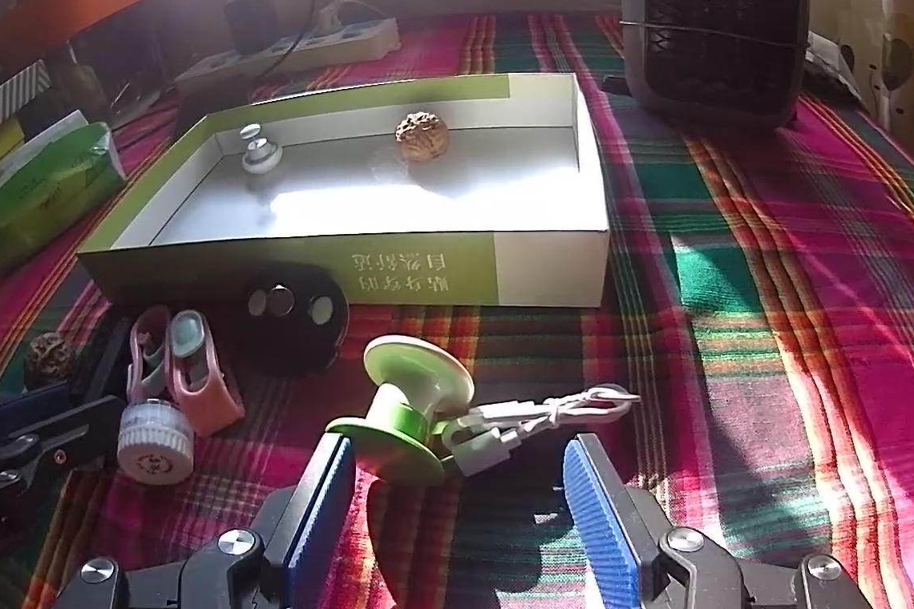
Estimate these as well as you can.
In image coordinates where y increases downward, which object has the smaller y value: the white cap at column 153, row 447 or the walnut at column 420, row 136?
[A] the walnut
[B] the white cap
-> A
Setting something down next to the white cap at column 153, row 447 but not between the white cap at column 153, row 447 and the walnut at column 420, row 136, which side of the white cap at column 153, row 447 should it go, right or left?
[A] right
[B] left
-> B
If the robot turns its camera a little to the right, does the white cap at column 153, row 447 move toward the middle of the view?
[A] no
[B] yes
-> A
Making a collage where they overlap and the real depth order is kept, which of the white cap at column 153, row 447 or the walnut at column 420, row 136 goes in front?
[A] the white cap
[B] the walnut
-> A
